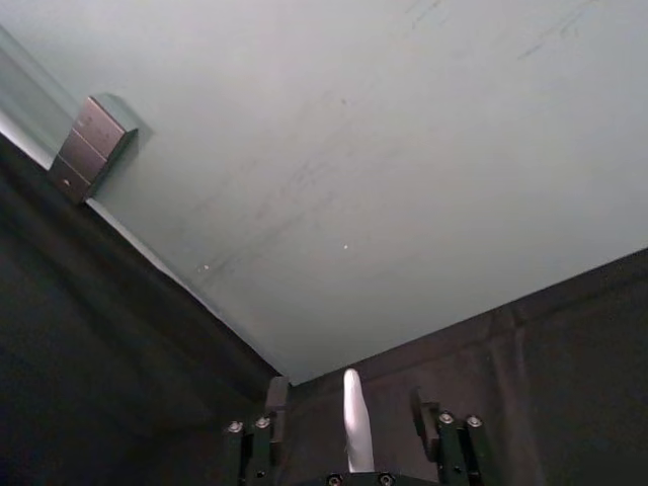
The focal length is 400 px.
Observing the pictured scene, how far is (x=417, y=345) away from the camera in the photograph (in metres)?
0.47

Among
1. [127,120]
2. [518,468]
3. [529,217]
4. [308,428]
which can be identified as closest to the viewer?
[518,468]

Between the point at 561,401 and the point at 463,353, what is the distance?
130 mm

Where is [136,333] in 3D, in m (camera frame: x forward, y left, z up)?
(0.882, 0.417, -0.201)

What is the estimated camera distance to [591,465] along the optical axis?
0.25 metres

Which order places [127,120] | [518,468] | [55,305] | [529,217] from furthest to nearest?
1. [55,305]
2. [127,120]
3. [529,217]
4. [518,468]

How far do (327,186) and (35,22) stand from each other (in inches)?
22.80

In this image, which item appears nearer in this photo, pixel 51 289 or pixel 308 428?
pixel 308 428

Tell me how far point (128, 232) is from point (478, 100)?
0.77 meters

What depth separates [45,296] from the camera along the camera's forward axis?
0.80m

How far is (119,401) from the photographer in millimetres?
844

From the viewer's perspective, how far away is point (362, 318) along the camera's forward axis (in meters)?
0.89

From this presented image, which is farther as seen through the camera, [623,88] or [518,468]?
[623,88]

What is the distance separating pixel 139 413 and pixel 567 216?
926 mm

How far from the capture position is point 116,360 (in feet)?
2.80

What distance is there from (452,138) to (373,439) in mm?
451

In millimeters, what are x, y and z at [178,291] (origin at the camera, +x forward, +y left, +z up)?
(950, 345, -114)

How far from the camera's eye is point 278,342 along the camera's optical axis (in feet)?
3.30

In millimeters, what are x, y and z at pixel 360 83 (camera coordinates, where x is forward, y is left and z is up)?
(612, -58, 246)

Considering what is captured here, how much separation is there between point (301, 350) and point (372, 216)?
1.441 feet

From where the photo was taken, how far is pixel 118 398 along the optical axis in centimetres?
84.3

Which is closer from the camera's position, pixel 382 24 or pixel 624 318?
pixel 624 318

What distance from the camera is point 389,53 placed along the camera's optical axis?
0.58 m
